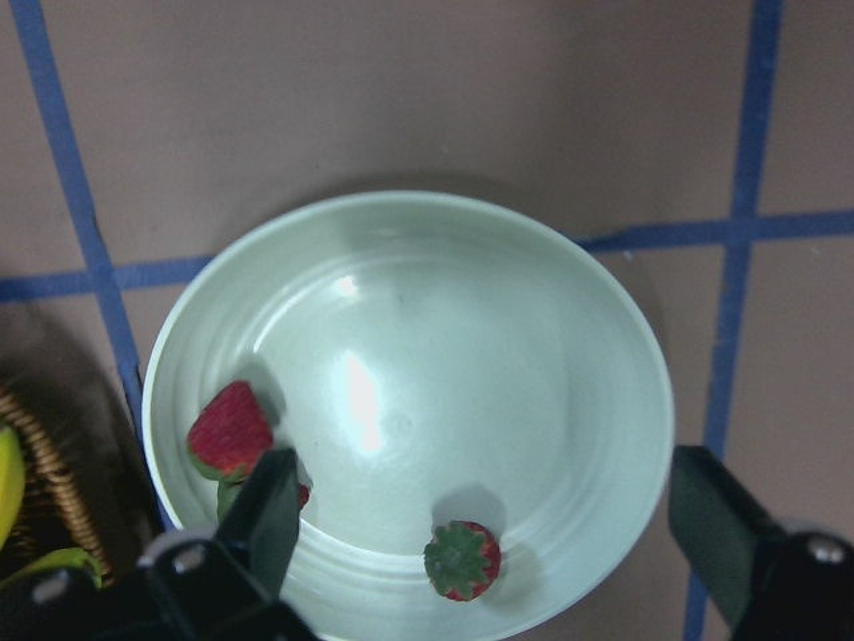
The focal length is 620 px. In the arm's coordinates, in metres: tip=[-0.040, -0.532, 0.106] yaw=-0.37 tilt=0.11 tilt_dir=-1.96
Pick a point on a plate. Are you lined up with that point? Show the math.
Plate: pixel (439, 349)
Spot straight below the gripper: (472, 352)
Gap right in the picture ≈ -0.012 m
Gap up in the picture ≈ 0.002 m
Picture right, in the arm's axes = (cos(yaw), sin(yaw)) = (cos(-0.37), sin(-0.37)) = (0.932, -0.362)
Picture up, in the arm's axes = (-sin(yaw), cos(yaw)) = (0.362, 0.932)
Move = gap right * picture right + gap up * picture up = -0.012 * (0.932, -0.362) + 0.002 * (0.362, 0.932) = (-0.010, 0.006) m
New position = tip + move = (-0.040, -0.532) + (-0.010, 0.006) = (-0.050, -0.526) m
Distance to move = sqrt((-0.010)^2 + 0.006^2) = 0.012 m
Lined up (within 0.02 m)? 0.012 < 0.02, so yes
